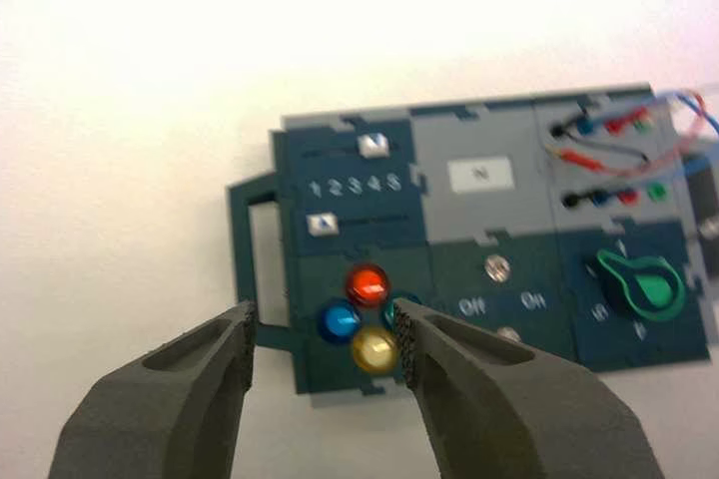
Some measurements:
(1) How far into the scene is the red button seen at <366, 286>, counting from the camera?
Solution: 31.2 cm.
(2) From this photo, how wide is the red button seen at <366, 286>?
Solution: 3.0 cm.
